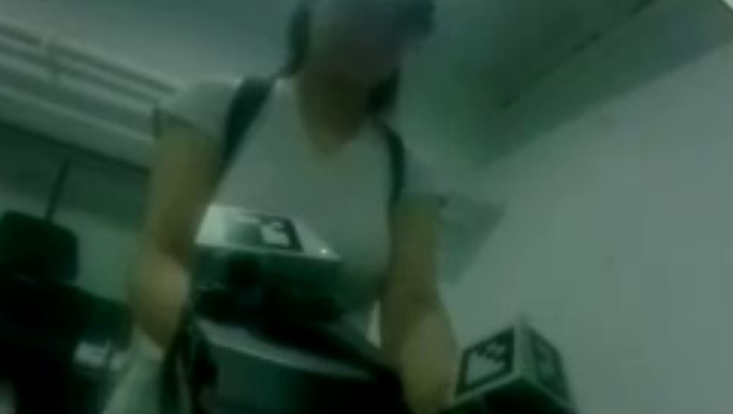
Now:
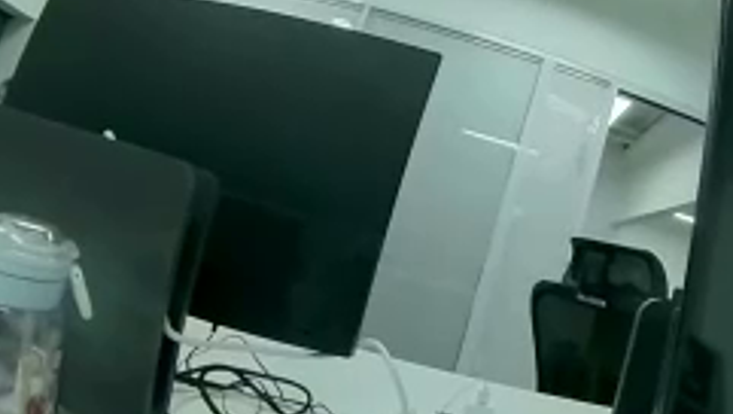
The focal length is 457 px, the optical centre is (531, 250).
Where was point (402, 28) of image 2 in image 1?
out of view
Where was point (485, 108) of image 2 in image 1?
hidden
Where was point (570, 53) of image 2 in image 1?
out of view
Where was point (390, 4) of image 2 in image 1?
out of view
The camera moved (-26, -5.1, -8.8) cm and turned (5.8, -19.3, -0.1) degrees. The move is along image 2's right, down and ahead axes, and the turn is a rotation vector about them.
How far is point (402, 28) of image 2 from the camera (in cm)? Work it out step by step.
Match in image 1: out of view, so can't triangulate
Depth ≈ 263.2 cm
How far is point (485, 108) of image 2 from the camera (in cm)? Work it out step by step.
Match in image 1: hidden, so can't triangulate
Depth ≈ 270.7 cm
